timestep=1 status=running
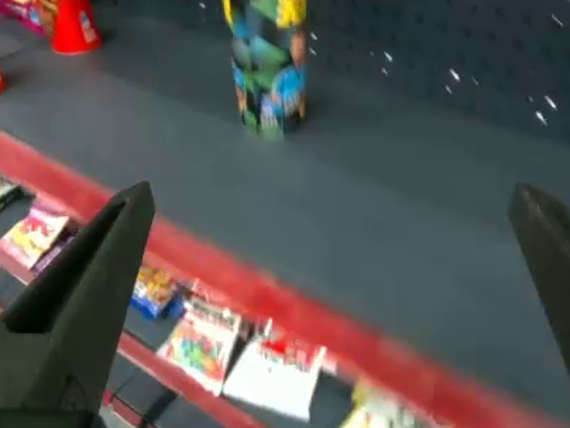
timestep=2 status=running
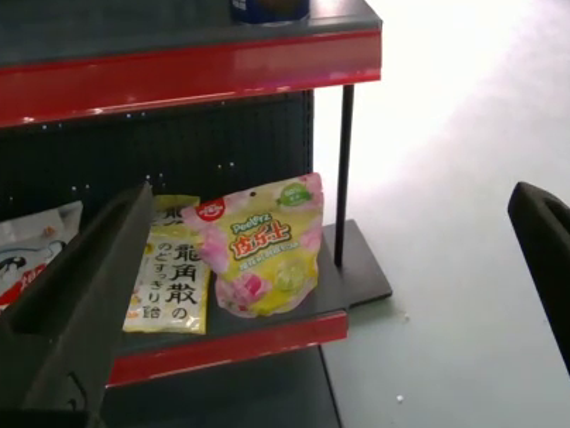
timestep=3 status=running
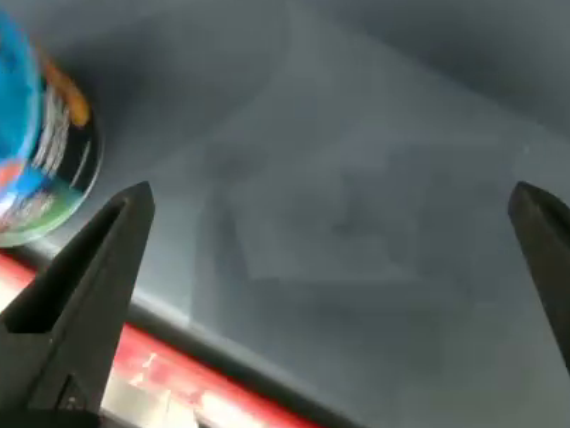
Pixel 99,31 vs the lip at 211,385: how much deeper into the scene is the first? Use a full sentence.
The additional distance from the camera to pixel 99,31, beyond the lip at 211,385, is 3.0 cm.
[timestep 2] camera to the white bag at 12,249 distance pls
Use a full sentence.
By my estimate, the white bag at 12,249 is 69.8 cm from the camera.
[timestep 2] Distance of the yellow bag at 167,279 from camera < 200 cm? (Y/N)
Y.
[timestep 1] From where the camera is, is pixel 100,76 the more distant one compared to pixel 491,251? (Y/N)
Y.
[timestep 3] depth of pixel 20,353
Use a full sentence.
Looking through the camera, pixel 20,353 is about 7.3 cm away.
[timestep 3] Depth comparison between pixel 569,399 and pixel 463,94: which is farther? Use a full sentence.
Of pixel 569,399 and pixel 463,94, the more distant from the viewpoint is pixel 463,94.
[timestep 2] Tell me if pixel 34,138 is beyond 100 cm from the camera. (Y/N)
N.
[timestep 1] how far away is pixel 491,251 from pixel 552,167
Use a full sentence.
distance from pixel 552,167 to pixel 491,251 is roughly 13.9 cm
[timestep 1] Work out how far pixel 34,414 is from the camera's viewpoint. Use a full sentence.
By my estimate, pixel 34,414 is 6.3 cm from the camera.
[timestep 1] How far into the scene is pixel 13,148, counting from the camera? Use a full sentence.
The depth of pixel 13,148 is 47.0 cm.
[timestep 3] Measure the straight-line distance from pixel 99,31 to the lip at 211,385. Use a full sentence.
The straight-line distance between pixel 99,31 and the lip at 211,385 is 14.4 cm.
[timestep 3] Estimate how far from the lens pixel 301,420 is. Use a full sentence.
Pixel 301,420 lies at roughly 15.9 cm from the camera.
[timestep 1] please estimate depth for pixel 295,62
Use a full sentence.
The image puts pixel 295,62 at a depth of 41.6 cm.
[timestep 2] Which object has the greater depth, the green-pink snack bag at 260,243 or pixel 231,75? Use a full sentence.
Between pixel 231,75 and the green-pink snack bag at 260,243, the one that lies farther from the camera is the green-pink snack bag at 260,243.
